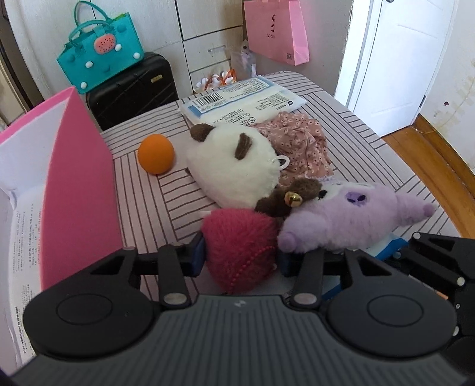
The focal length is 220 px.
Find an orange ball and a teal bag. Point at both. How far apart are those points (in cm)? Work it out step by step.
Orange ball: at (156, 154), depth ≈ 21.3 cm
Teal bag: at (91, 58), depth ≈ 55.2 cm
Difference in the image plane ≈ 59.0 cm
Depth difference = 55.2 - 21.3 = 33.9 cm
Straight-line distance = sqrt(difference in the image plane^2 + depth difference^2) = sqrt(59.0^2 + 33.9^2) = 68.0 cm
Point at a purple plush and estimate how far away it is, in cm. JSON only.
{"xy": [352, 216], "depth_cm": 10.9}
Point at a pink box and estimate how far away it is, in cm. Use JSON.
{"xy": [60, 217], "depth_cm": 9.8}
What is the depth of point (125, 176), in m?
0.234
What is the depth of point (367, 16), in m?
0.469
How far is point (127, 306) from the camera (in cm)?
5.1
